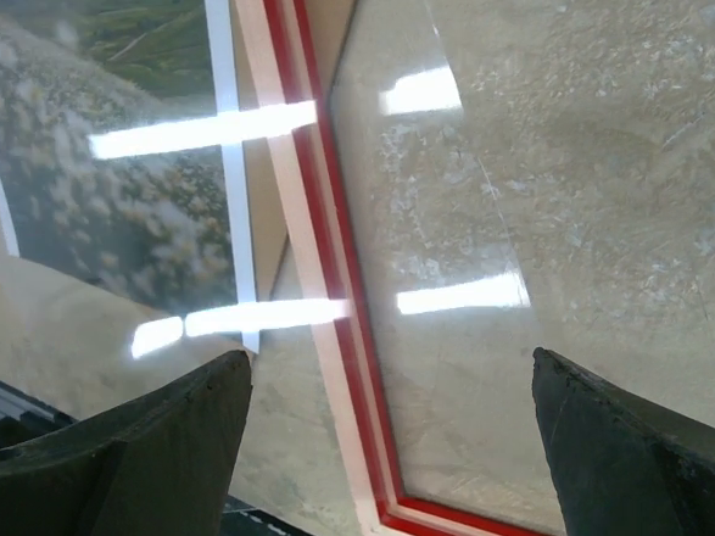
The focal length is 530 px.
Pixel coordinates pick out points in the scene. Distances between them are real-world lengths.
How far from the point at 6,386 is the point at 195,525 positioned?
0.67 metres

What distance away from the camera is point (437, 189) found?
0.23 m

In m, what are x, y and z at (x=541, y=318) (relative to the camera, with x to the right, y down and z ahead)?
(0.079, 0.022, 0.222)

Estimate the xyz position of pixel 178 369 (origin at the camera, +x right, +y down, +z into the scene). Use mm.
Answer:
(-134, 77, 408)

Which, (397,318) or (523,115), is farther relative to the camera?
(397,318)

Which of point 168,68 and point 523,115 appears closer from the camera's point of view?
point 523,115

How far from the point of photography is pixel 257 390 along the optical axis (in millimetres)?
361

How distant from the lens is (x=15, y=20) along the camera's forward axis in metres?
0.36

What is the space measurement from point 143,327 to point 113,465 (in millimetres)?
356

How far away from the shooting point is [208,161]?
0.30 metres

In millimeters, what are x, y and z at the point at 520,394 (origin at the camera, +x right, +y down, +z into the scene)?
(77, 59, 242)

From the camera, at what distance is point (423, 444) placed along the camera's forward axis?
0.29 m

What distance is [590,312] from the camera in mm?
209

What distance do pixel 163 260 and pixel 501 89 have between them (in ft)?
0.83

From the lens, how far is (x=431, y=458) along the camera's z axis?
0.955 ft

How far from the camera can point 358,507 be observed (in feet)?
1.00

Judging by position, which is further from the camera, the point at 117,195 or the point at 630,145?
the point at 117,195

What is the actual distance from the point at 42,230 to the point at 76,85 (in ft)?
0.49

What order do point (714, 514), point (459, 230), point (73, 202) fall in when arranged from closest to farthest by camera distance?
1. point (714, 514)
2. point (459, 230)
3. point (73, 202)

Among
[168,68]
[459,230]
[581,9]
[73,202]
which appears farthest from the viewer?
[73,202]

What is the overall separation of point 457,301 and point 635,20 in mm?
132

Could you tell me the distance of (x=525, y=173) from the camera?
20.4cm

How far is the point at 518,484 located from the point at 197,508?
7.81 inches
